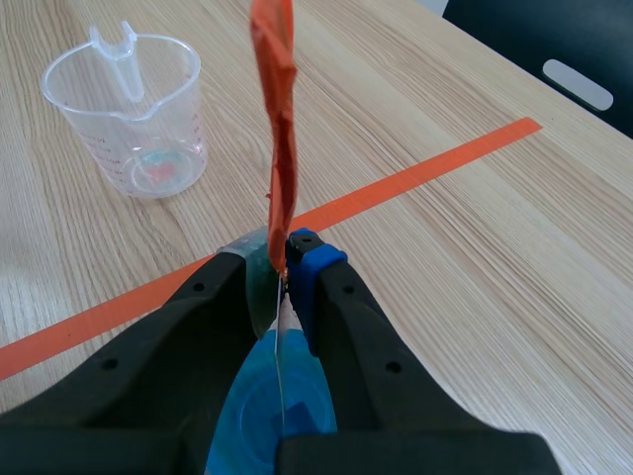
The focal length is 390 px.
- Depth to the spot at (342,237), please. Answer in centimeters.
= 28.2
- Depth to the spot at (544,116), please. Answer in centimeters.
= 37.5
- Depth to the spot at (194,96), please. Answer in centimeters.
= 24.8
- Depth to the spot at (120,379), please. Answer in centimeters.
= 6.2
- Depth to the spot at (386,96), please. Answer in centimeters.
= 38.2
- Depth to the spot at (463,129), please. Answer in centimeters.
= 35.9
